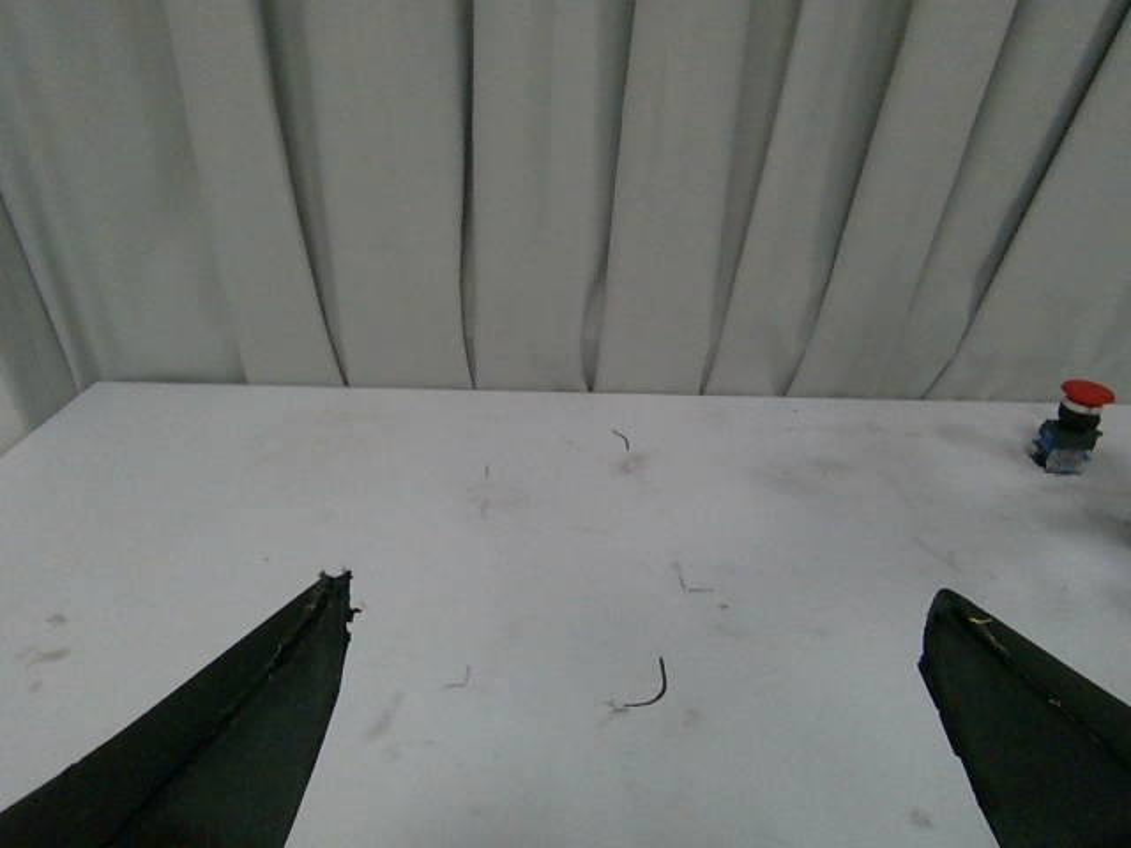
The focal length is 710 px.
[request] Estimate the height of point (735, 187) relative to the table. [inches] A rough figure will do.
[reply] 8 inches.
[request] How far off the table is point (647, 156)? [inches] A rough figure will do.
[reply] 9 inches.
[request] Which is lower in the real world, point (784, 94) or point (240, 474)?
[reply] Point (240, 474).
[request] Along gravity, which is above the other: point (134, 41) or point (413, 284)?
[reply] Point (134, 41).
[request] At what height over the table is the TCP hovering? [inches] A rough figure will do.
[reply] 10 inches.
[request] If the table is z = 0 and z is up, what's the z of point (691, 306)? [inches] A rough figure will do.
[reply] 4 inches.
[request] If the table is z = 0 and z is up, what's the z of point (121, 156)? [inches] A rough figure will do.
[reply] 9 inches.
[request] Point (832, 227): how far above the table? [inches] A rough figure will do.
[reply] 7 inches.
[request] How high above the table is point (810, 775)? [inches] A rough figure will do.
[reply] 0 inches.
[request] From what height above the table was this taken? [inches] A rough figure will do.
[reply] 13 inches.
